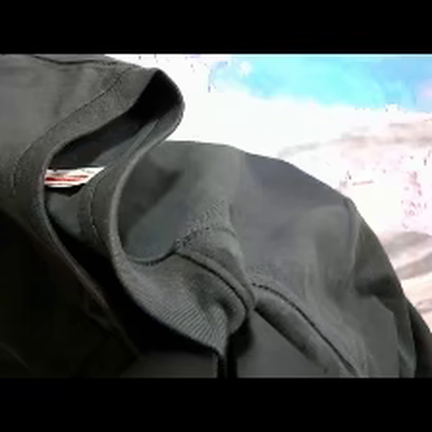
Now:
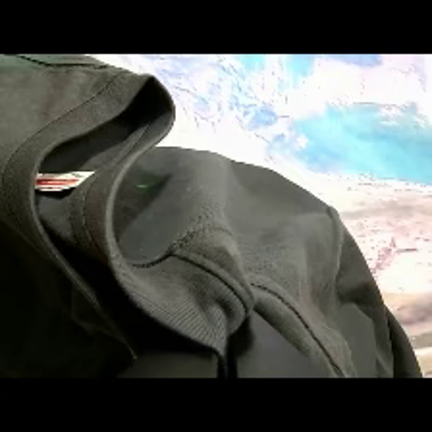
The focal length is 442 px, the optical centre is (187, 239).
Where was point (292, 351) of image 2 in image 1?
on the gripper
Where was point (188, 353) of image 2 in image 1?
on the gripper
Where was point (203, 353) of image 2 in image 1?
on the gripper
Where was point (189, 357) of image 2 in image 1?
on the gripper
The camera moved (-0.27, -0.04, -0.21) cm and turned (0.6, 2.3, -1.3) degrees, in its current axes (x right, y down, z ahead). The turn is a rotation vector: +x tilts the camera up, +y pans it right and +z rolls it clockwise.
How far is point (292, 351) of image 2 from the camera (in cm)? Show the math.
Match in image 1: it moves with the camera, so can't triangulate
Depth by eye ≈ 11.6 cm
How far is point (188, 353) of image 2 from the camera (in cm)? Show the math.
Match in image 1: it moves with the camera, so can't triangulate
Depth by eye ≈ 11.3 cm
